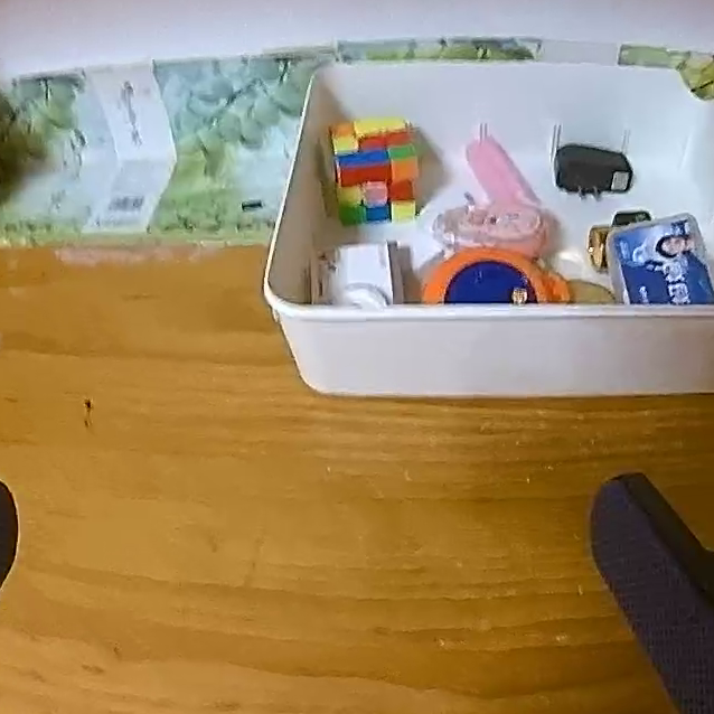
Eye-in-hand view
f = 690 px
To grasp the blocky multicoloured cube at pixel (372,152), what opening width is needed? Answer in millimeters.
57 mm
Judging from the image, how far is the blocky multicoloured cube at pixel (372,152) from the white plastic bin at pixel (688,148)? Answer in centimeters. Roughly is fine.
26 cm
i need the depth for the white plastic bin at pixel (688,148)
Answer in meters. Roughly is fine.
0.48 m
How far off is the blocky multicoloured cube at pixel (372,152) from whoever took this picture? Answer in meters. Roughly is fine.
0.46 m
